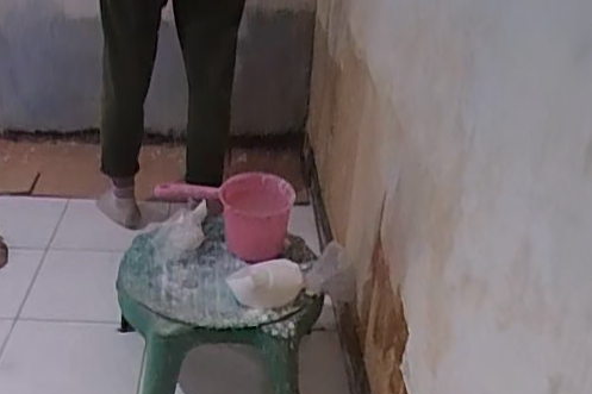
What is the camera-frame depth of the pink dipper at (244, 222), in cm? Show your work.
Edges: (155, 197), (284, 179)
Physical size across the view ≈ 24.3 cm
Size in the image = √((284 − 155)² + (197 − 179)²) = 130 px
Focal length ≈ 690 px
Depth = focal length × physical size / size in the image = 690 × 24.3 / 130 = 129.0 cm
